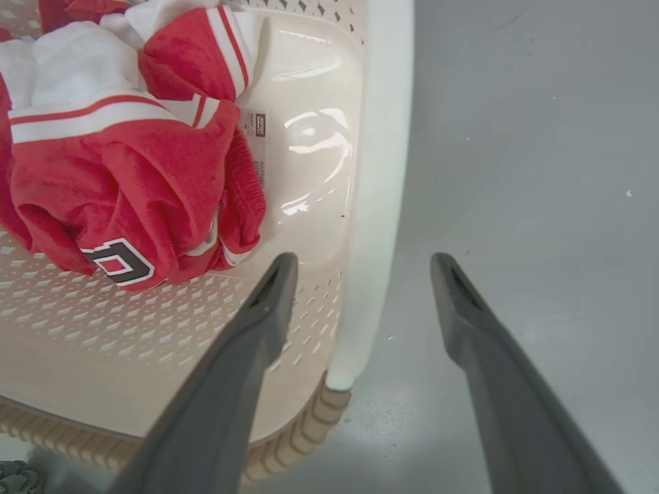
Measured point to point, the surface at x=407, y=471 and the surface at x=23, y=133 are 15.6 inches apart.
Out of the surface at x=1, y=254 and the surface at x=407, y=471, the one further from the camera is the surface at x=407, y=471.
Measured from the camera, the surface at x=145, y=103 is 7.9 inches away.
